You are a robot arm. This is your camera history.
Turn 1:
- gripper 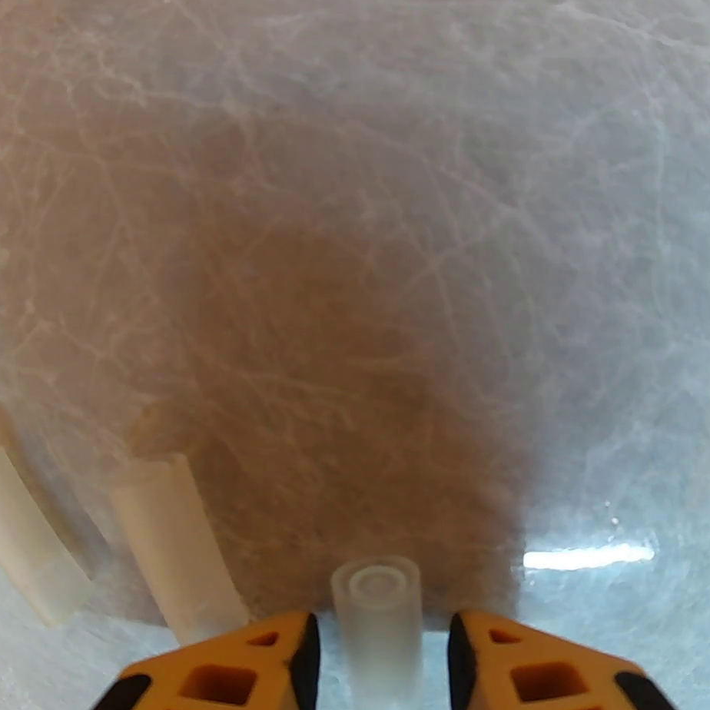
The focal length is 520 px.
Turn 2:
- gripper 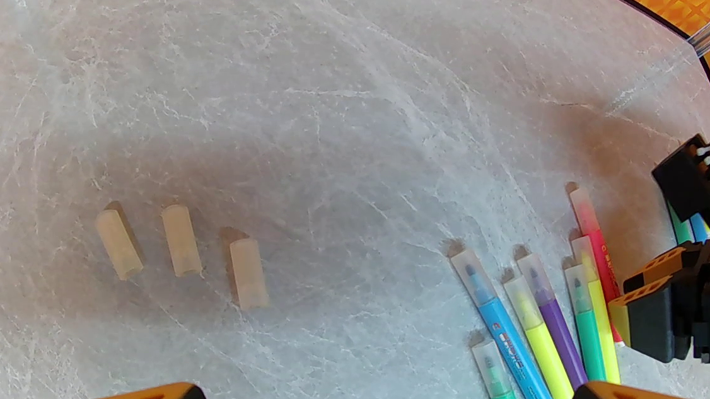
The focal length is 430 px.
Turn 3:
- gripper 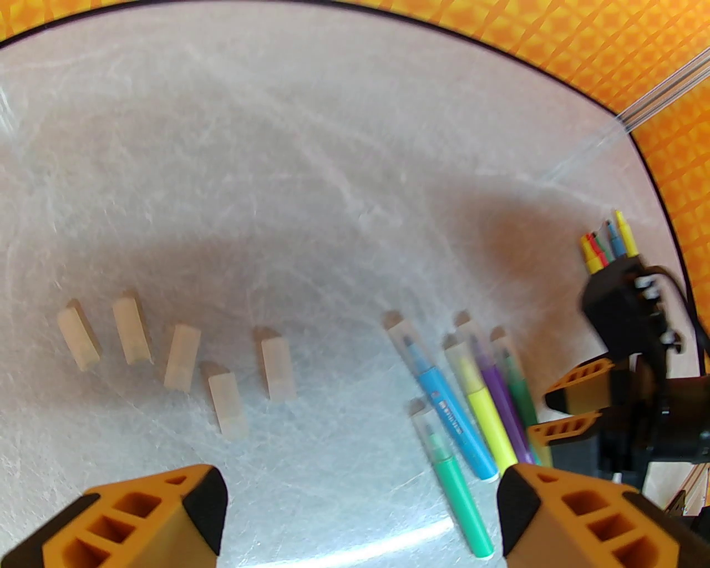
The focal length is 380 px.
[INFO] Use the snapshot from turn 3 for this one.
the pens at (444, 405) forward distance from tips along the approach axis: 0.109 metres.
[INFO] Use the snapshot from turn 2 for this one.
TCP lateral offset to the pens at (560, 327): Right by 0.135 metres.
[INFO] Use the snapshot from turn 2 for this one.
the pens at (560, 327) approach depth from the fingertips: 0.126 metres.
